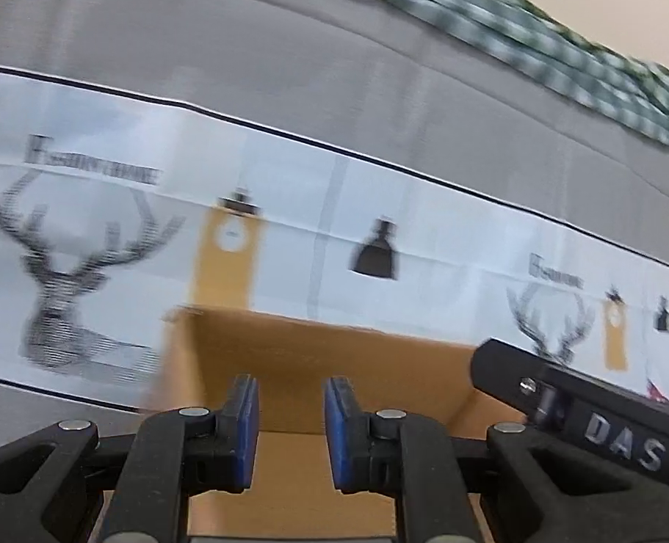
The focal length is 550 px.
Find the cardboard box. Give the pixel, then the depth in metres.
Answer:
(310,354), 0.375 metres

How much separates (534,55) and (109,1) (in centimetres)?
52.6

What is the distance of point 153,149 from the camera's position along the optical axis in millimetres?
494

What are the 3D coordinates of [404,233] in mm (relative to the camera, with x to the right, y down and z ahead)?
(81, -43, 630)

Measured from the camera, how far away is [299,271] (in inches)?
22.91

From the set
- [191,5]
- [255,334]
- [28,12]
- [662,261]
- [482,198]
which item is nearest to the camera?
[255,334]

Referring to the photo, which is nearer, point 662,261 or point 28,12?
point 28,12

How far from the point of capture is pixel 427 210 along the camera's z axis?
63.8cm

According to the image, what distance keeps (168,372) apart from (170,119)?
0.29m

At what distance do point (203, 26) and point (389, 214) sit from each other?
288mm

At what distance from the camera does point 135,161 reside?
1.595 feet

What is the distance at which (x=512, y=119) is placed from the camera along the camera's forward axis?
0.68m

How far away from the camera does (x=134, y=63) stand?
472 millimetres

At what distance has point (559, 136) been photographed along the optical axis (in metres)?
0.72

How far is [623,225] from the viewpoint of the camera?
32.20 inches

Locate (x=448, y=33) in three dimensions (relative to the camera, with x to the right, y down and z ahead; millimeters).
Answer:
(138, -279, 596)

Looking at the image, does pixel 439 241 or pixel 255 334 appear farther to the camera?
pixel 439 241

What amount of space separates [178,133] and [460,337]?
0.41m
